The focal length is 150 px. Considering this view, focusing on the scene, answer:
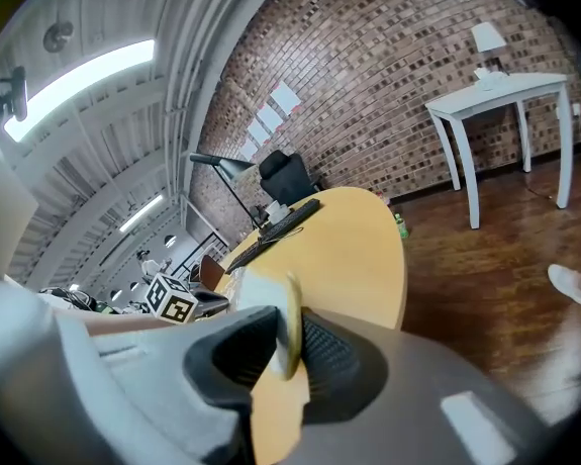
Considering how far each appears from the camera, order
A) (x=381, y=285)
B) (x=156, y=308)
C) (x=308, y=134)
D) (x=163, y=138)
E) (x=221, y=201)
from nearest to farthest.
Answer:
1. (x=381, y=285)
2. (x=156, y=308)
3. (x=308, y=134)
4. (x=163, y=138)
5. (x=221, y=201)

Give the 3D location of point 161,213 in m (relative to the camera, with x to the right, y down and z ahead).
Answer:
(-4.236, -0.608, 4.078)

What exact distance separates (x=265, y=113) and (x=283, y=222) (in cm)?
159.6

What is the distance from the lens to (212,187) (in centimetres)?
314.4

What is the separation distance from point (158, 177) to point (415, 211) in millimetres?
4898

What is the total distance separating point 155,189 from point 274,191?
395.5 centimetres

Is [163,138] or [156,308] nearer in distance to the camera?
[156,308]

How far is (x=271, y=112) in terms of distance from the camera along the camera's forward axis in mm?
1409

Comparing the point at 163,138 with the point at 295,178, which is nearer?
the point at 295,178

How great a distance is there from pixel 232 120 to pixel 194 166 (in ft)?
6.119

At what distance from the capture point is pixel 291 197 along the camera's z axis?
61.18 inches

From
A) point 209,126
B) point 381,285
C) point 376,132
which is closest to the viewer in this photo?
point 381,285

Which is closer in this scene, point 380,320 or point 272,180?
point 380,320

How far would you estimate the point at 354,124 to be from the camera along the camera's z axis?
3.715 feet

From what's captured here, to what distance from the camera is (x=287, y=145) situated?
5.301 feet

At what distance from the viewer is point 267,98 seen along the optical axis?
130.6 centimetres

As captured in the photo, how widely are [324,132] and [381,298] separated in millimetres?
1592

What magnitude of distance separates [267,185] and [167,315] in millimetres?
1521

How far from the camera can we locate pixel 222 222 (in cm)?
424.5

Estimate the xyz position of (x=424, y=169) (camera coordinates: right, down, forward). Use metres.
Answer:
(1.196, -0.559, 1.037)

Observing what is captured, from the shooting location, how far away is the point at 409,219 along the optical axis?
3.753 feet

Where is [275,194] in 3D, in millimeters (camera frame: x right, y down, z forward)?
(-162, -407, 1597)

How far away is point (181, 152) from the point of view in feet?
8.264
